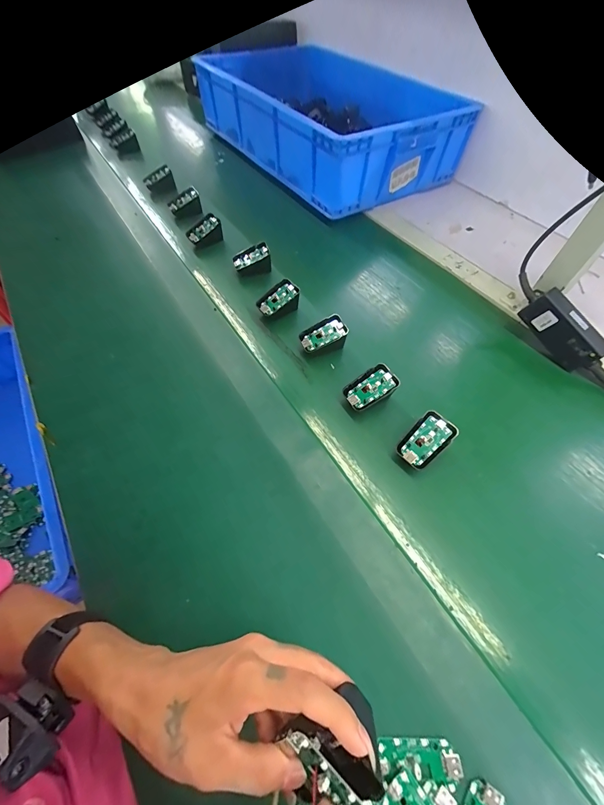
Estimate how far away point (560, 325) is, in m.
0.44
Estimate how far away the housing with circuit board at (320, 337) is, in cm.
47.8
